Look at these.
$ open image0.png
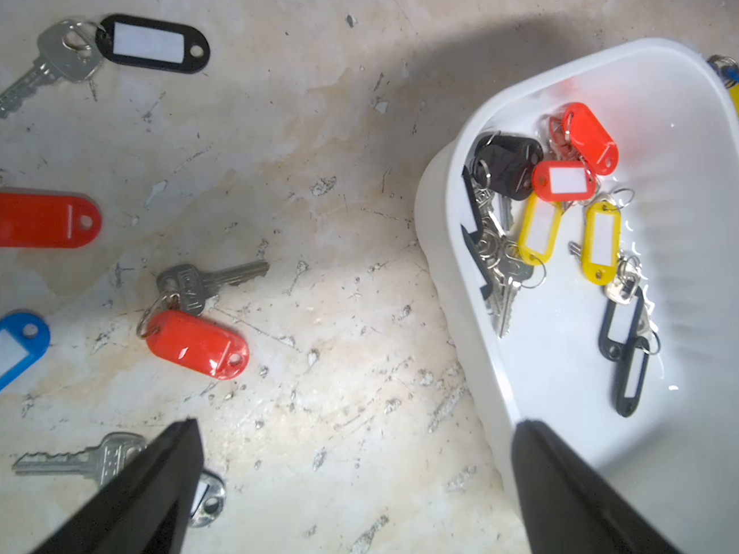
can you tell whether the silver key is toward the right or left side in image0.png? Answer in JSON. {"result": "left"}
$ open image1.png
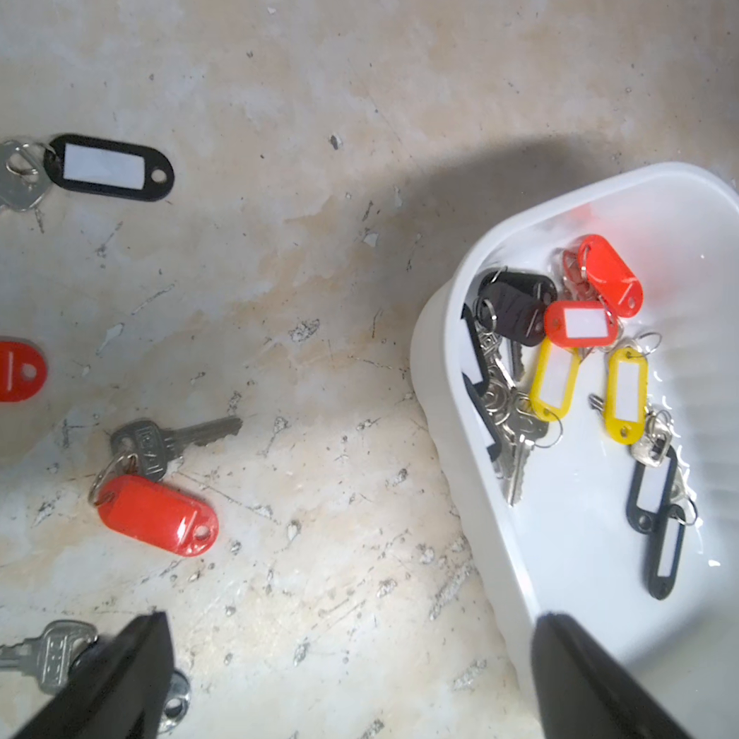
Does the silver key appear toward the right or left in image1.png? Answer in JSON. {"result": "left"}
